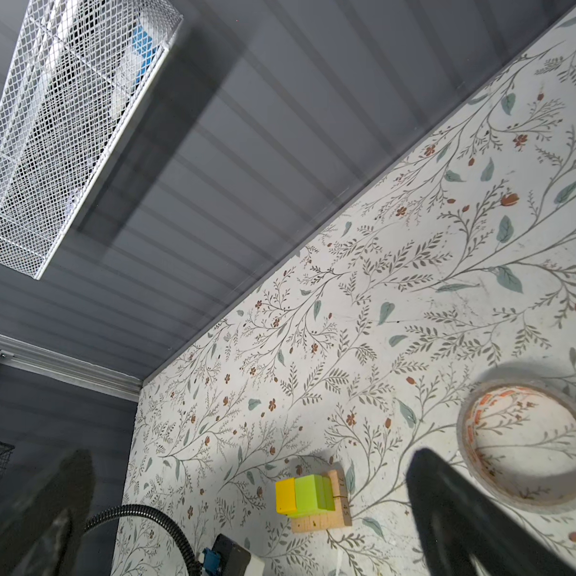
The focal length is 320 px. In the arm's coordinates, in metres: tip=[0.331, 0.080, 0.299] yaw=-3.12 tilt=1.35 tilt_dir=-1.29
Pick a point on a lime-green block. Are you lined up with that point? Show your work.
Lime-green block: pixel (311, 494)
Where the gripper would land if it went straight down: (545, 547)
Gap right in the picture ≈ -0.174 m
Gap up in the picture ≈ 0.054 m
Picture right, in the arm's axes = (cos(yaw), sin(yaw)) = (cos(-3.12), sin(-3.12)) = (-1.000, -0.022)
Picture up, in the arm's axes = (-sin(yaw), cos(yaw)) = (0.022, -1.000)
Move = gap right × picture right + gap up × picture up = -0.174 × (-1.000, -0.022) + 0.054 × (0.022, -1.000) = (0.175, -0.050) m
Goal = tip + move = (0.331, 0.080) + (0.175, -0.050) = (0.506, 0.030) m
Distance to move = √(0.175² + (-0.050)²) = 0.182 m
Lined up (within 0.02 m)? 0.182 ≥ 0.02, so no
